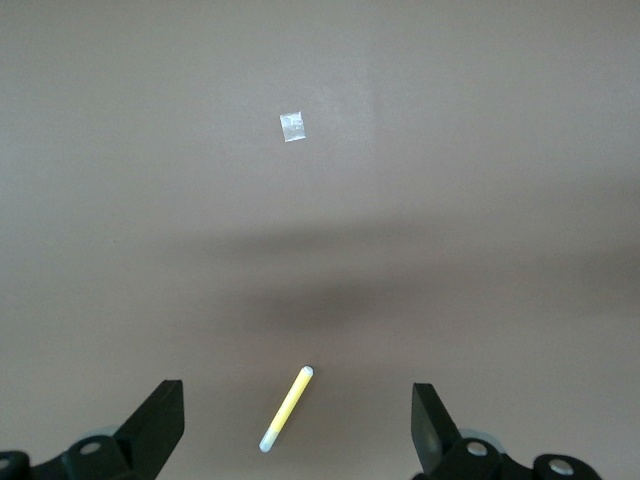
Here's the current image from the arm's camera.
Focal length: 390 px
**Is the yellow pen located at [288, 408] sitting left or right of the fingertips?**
left

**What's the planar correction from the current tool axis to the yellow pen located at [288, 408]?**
left by 1.4 inches, down by 7.3 inches

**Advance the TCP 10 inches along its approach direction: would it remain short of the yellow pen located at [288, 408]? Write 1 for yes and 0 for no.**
1

